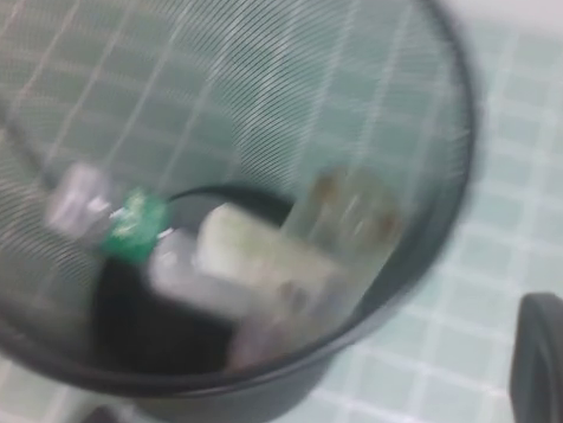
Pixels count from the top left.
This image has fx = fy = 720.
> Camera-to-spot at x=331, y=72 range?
631 mm
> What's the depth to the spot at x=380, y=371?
550 mm
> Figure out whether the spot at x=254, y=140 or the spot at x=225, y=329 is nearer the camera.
the spot at x=225, y=329
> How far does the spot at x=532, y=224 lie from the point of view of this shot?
605 mm
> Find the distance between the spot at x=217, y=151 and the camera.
635 mm
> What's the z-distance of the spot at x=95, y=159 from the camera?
632 mm
